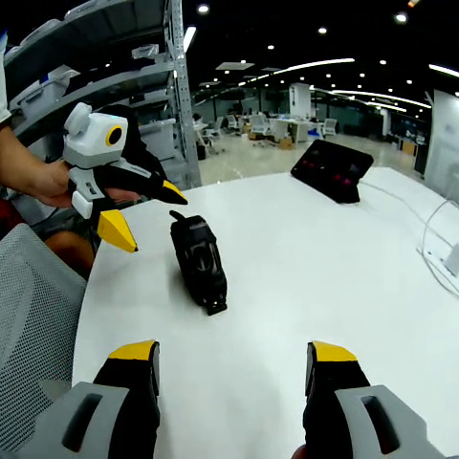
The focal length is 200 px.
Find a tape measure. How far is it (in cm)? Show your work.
Position in the image: (198, 261)
Edges: (188, 217), (213, 314)
Span in the image = sqrt((213 - 188)^2 + (314 - 217)^2) = 100 px
True span ≈ 11.5 cm
Distance from the camera = focal length * true span / span in the image = 200 * 11.5 / 100 = 23.0 cm
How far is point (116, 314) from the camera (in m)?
0.23
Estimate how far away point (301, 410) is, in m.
0.13
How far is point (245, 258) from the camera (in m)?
0.29
